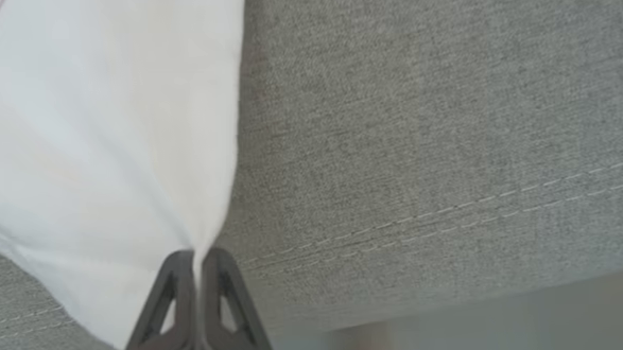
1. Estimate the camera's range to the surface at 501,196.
approx. 6.9in
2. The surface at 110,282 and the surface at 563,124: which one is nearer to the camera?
the surface at 110,282
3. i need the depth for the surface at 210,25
approx. 5.7in
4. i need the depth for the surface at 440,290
approx. 7.4in
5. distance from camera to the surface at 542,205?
approx. 6.9in
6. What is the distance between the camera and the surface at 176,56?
approx. 5.5in
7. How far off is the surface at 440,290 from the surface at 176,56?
approx. 4.7in
